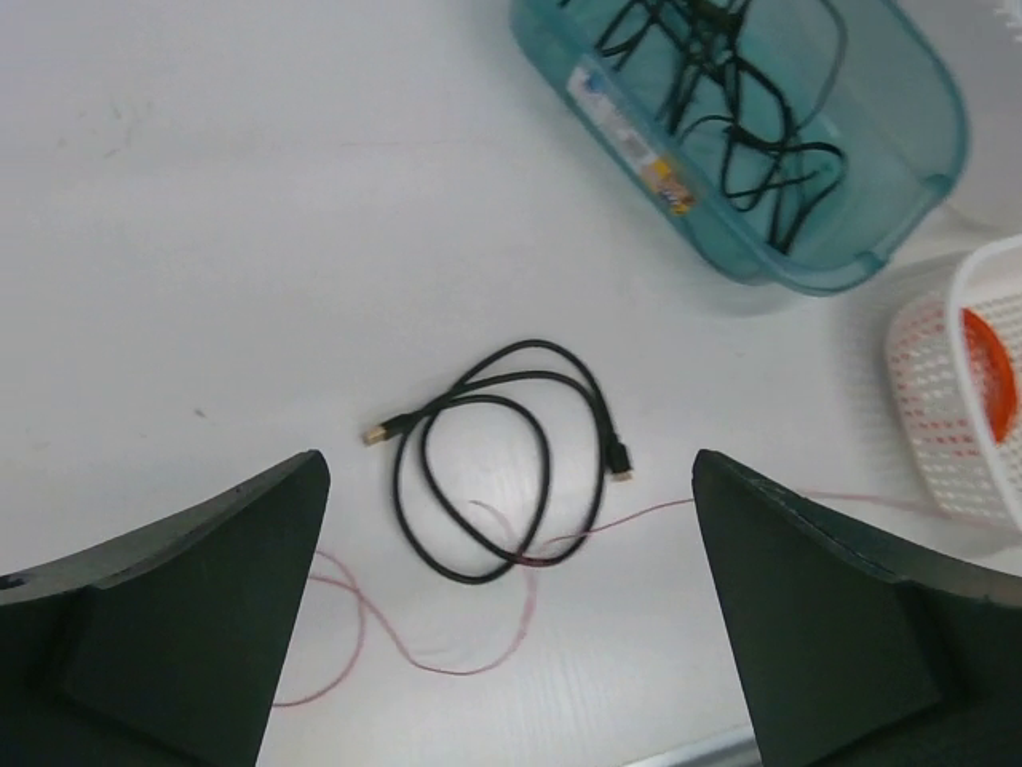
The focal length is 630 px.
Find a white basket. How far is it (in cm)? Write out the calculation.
Position in the image: (970, 472)
Edge pixels: (954, 274), (954, 515)
Size in the image = 515 - 274 = 241 px
Physical size: about 18.4 cm
Distance from the camera = focal length * physical size / size in the image = 630 * 18.4 / 241 = 48.1 cm
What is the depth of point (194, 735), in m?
0.09
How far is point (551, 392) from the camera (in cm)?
44.3
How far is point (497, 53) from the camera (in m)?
0.48
